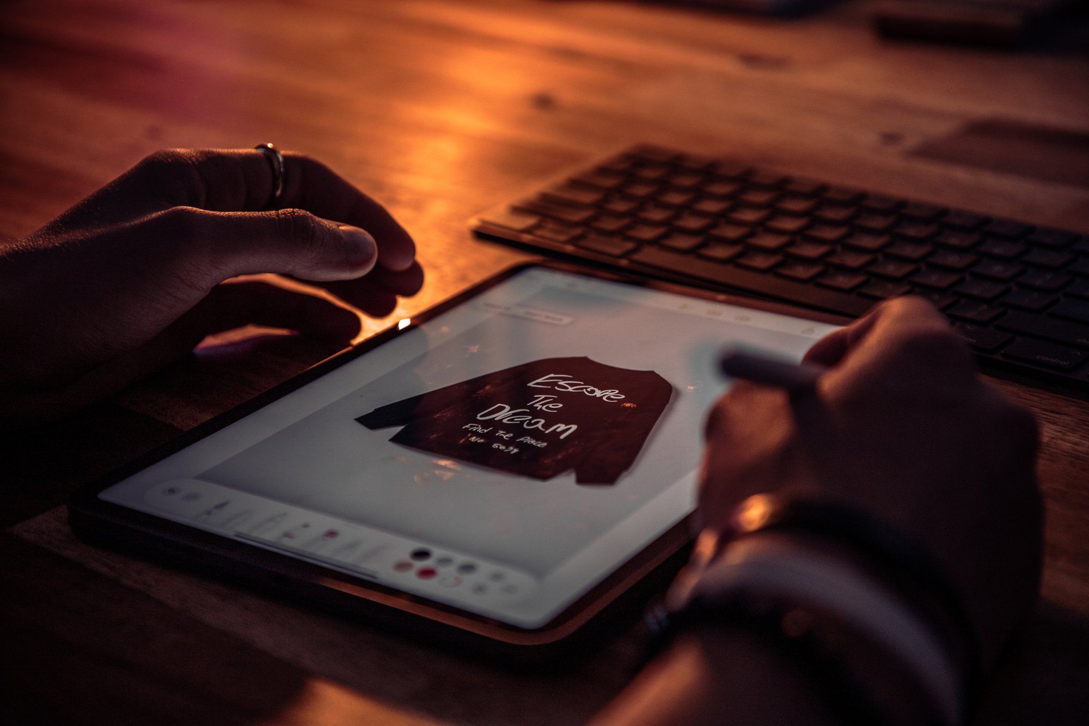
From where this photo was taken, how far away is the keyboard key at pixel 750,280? 58.5 centimetres
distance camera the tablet 46.2 centimetres
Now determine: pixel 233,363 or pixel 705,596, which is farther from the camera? Pixel 233,363
